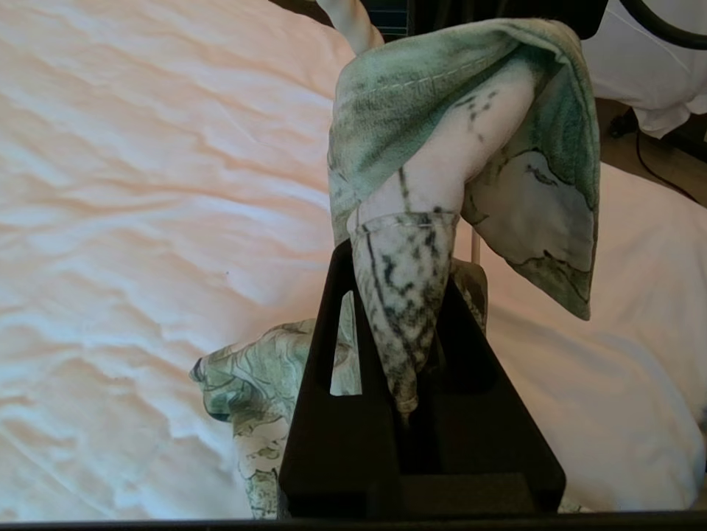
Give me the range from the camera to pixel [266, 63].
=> 59.4 centimeters
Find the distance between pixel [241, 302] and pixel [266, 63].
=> 32.1 centimeters
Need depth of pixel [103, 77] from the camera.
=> 55.8 centimeters
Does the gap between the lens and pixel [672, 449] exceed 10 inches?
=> yes
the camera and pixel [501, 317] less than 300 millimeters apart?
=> no
